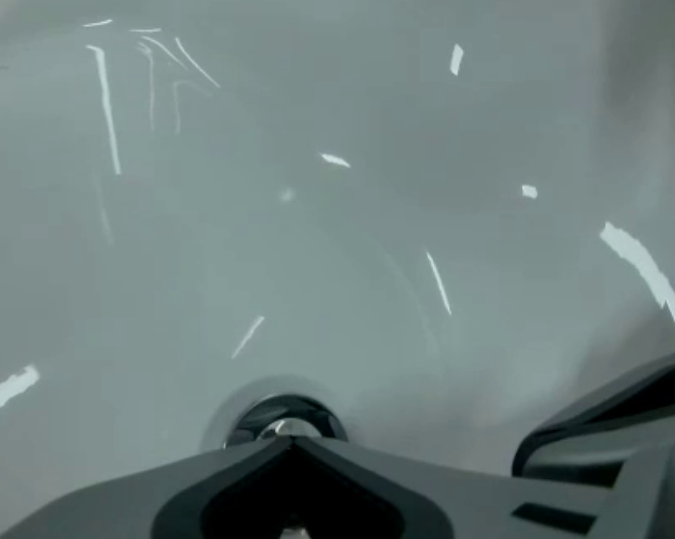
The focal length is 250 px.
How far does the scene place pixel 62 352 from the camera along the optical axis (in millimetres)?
76

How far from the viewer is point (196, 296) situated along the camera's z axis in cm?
12.0

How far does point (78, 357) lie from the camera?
0.08 m

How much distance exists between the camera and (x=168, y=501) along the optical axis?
1.45 inches

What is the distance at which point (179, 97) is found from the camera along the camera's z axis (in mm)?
157

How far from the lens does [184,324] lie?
0.11m

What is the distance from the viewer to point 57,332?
77 millimetres

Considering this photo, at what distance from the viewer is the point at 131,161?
131mm

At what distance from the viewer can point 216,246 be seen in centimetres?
13.6
